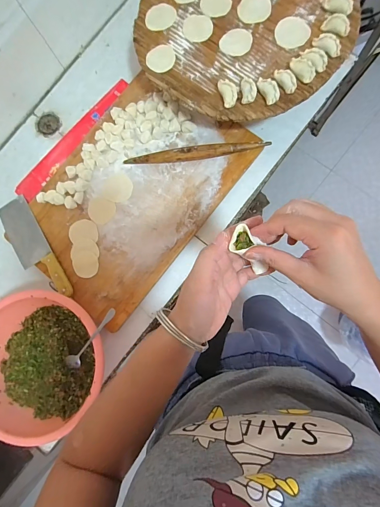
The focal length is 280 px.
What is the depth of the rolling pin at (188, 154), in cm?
64.6
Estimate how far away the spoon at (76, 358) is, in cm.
56.2
